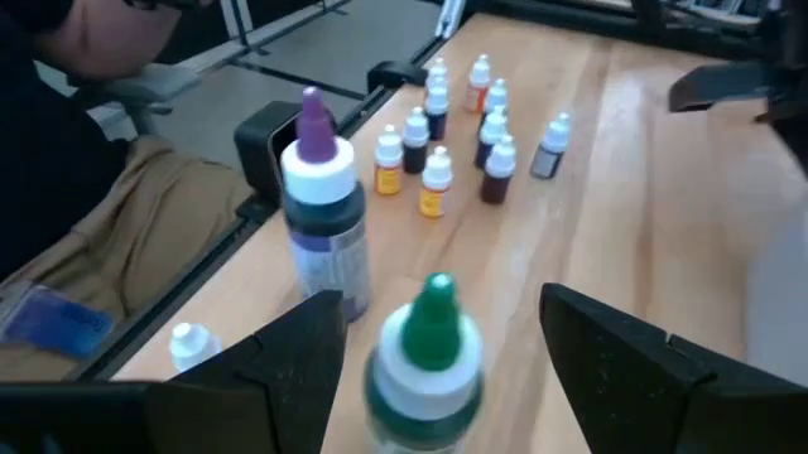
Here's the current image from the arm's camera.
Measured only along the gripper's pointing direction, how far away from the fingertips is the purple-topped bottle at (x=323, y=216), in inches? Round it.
2 inches
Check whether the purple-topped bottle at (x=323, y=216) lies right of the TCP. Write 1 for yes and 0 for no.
0
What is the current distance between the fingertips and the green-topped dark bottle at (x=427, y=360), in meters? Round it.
0.02 meters
